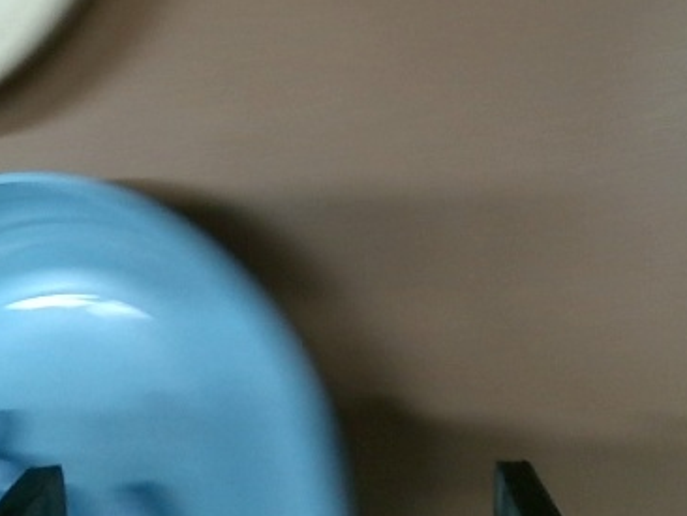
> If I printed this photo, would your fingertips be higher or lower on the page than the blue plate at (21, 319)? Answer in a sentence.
In the photo, the fingertips appear lower than the blue plate at (21, 319).
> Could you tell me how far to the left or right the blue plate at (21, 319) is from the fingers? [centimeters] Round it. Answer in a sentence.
For the fingers to line up with the blue plate at (21, 319), the hand should shift 9 cm to the left.
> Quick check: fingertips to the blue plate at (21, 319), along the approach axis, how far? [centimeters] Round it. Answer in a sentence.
Along the tool axis, the blue plate at (21, 319) sits beyond the tool tip by 8 cm.
